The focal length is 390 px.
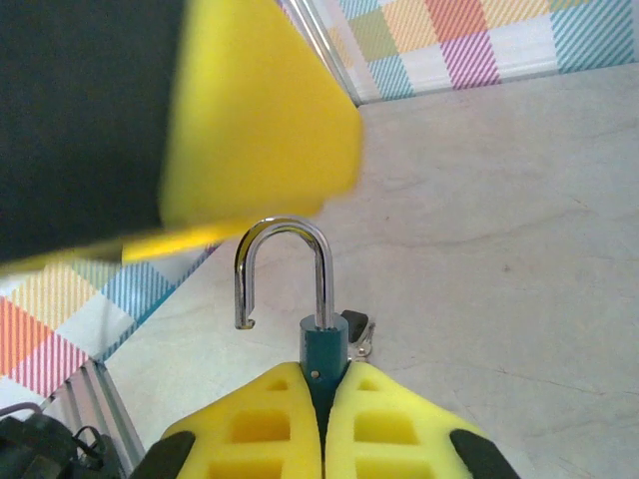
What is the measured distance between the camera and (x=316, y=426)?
6.5 cm

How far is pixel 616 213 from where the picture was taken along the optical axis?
0.344 metres

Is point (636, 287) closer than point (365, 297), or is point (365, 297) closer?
point (636, 287)

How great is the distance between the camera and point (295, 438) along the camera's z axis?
62mm

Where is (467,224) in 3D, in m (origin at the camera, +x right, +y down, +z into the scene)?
(0.168, -0.018, 0.429)

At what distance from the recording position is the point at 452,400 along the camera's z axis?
0.984 ft

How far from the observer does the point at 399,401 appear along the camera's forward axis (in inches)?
2.86

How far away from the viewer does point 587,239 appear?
339 mm

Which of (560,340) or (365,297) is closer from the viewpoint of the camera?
(560,340)

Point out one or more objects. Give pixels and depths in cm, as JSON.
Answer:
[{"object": "teal padlock", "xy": [324, 349], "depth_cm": 8.3}]

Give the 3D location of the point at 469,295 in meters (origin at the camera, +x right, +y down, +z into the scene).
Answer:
(0.143, 0.051, 0.360)

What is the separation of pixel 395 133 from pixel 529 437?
0.526 meters

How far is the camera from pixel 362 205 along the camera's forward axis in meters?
0.564

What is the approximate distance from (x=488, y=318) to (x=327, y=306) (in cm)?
29.6

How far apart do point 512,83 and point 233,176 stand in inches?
26.56

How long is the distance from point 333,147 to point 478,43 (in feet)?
2.215

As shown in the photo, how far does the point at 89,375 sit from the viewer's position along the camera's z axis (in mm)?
613

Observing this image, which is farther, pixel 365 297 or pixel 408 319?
pixel 365 297
